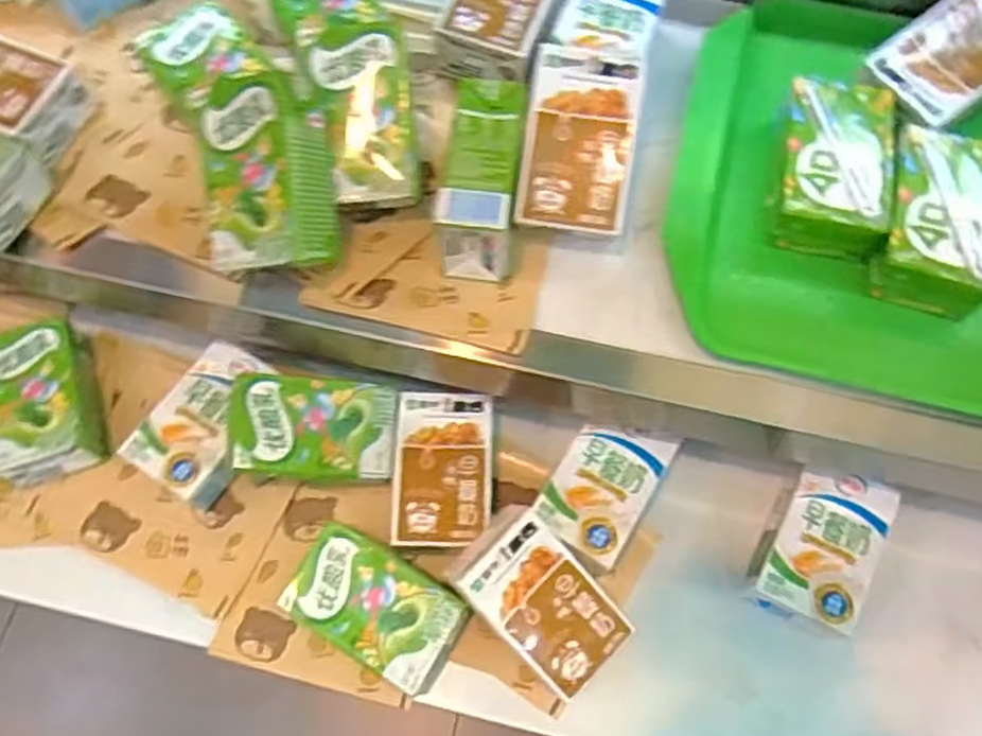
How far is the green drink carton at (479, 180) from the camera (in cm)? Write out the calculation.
Edge pixels: (486, 79), (467, 279)
Actual span ≈ 12.5 cm
Span in pixels = √((486 - 467)² + (279 - 79)²) = 201 px
Focal length ≈ 790 px
Depth = focal length · actual span / span in pixels = 790 · 12.5 / 201 = 49.1 cm
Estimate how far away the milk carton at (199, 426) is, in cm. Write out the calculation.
Edge pixels: (251, 353), (162, 486)
Actual span ≈ 11.5 cm
Span in pixels = √((251 - 162)² + (486 - 353)²) = 160 px
Depth = focal length · actual span / span in pixels = 790 · 11.5 / 160 = 56.8 cm
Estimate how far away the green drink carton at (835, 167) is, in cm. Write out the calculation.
Edge pixels: (847, 83), (828, 256)
Actual span ≈ 11.1 cm
Span in pixels = √((847 - 828)² + (256 - 83)²) = 174 px
Depth = focal length · actual span / span in pixels = 790 · 11.1 / 174 = 50.4 cm
